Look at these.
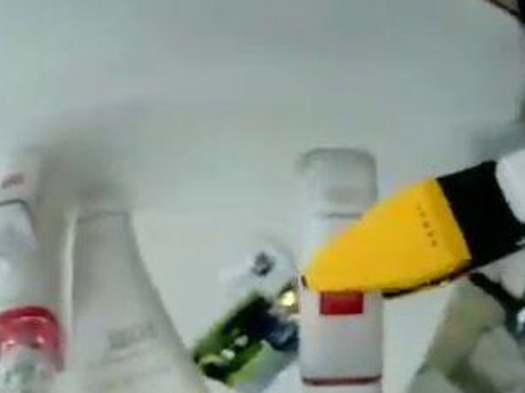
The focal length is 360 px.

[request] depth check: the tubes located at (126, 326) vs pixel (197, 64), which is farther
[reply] pixel (197, 64)
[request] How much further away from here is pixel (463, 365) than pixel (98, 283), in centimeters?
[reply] about 274.9 cm
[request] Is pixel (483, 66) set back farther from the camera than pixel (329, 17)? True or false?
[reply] true
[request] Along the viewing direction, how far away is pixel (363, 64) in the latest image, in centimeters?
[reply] about 30.6 cm
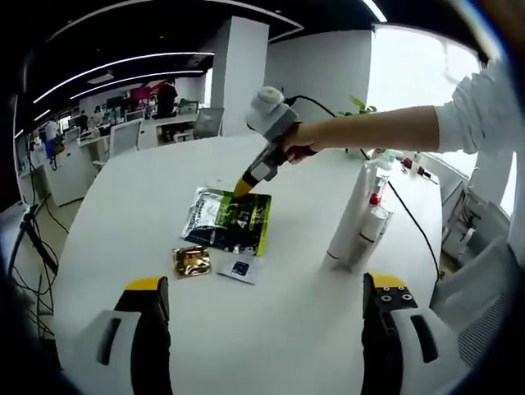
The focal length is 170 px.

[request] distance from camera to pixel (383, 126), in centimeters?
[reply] about 20.3 cm
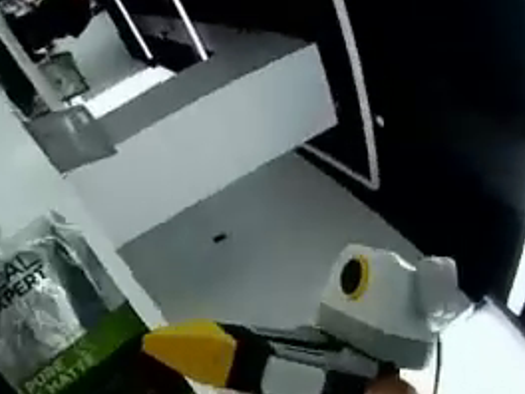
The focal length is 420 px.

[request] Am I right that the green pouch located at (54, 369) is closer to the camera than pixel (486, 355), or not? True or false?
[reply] true
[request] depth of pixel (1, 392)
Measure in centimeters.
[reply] about 14.5 cm
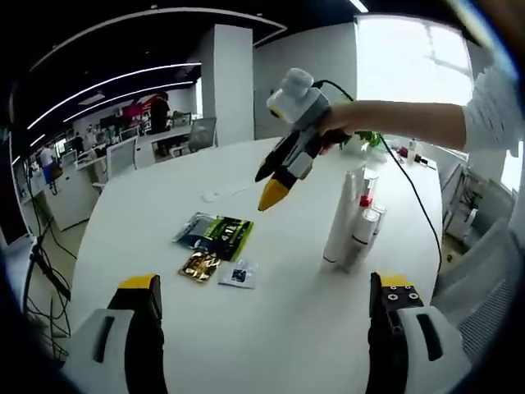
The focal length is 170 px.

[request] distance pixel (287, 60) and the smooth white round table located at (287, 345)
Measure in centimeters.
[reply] about 368.3 cm
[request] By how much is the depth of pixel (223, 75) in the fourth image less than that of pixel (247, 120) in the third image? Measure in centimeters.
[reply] 89.9 cm
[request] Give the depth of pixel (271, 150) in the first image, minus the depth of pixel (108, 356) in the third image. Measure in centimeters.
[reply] 12.4 cm
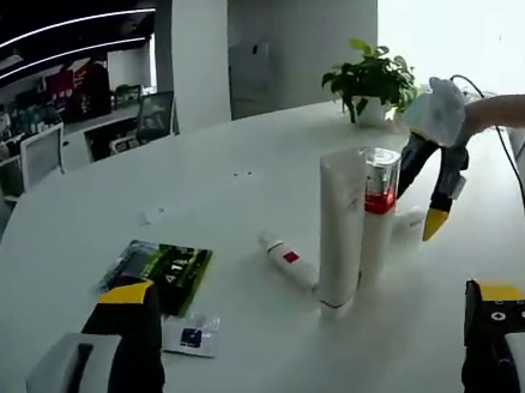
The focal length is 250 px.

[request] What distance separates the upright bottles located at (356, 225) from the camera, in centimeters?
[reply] about 19.2 cm
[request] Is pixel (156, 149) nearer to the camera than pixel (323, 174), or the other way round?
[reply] pixel (323, 174)
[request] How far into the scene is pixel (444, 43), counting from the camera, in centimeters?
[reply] about 149.3 cm
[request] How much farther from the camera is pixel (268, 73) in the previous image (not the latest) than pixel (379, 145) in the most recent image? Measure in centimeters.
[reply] 231.2 cm
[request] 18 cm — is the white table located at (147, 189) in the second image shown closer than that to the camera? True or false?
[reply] false
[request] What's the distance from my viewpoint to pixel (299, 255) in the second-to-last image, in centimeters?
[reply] about 30.9 cm
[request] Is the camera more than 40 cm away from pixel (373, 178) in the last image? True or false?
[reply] false
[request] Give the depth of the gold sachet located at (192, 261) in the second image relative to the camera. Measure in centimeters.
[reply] about 25.3 cm
